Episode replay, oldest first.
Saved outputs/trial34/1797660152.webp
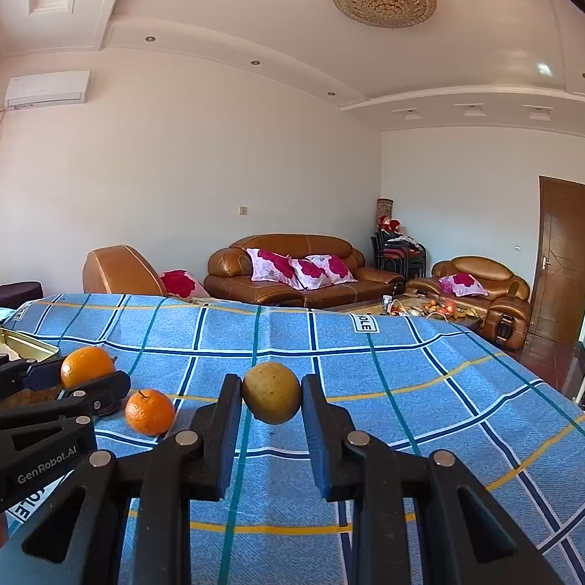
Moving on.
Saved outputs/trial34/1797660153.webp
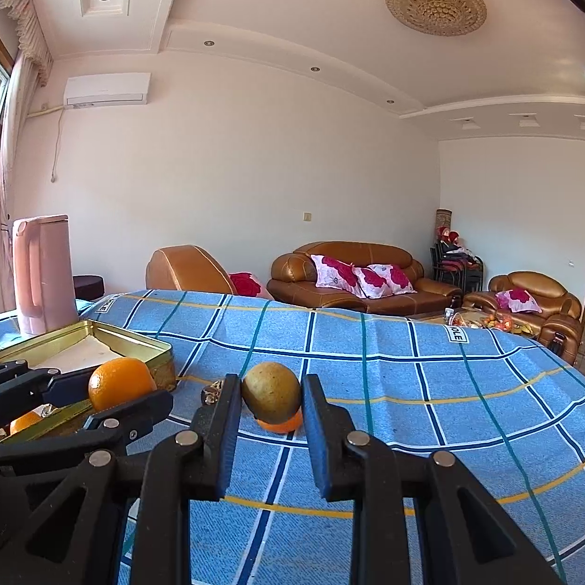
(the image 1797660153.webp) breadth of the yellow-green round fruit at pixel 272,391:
2.3 centimetres
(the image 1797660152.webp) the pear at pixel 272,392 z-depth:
11.0 centimetres
